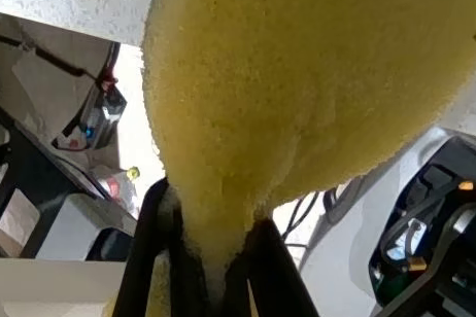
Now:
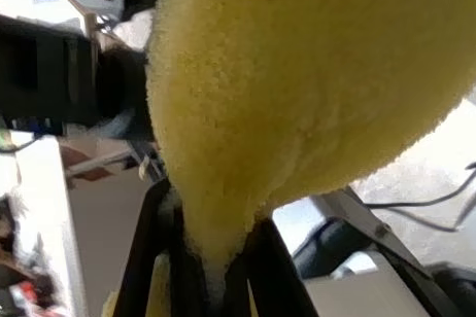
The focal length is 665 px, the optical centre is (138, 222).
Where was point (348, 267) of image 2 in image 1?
hidden
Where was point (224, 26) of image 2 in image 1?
moved
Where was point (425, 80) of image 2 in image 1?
on the gripper
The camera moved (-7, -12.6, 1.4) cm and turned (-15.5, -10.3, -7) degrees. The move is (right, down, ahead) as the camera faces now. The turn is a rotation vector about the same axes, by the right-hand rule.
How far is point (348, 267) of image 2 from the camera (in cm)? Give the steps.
In image 1: hidden, so can't triangulate
Depth by eye ≈ 48.4 cm
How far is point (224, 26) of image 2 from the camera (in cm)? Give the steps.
In image 1: it moved, so can't triangulate
Depth by eye ≈ 9.3 cm
